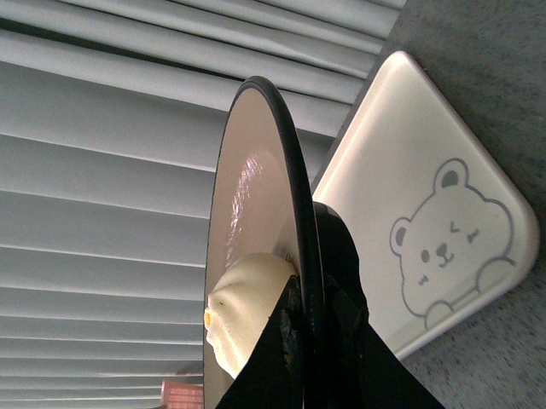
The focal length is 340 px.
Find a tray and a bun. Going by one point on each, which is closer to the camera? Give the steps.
Tray: pixel (427, 221), depth: about 26.2 cm
Bun: pixel (247, 312), depth: about 13.3 cm
Depths: 13.3 < 26.2
Closer: bun
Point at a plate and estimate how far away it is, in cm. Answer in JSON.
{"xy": [257, 187], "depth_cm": 20.3}
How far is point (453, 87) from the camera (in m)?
0.265
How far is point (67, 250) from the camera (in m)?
0.627
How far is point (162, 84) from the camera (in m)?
0.407
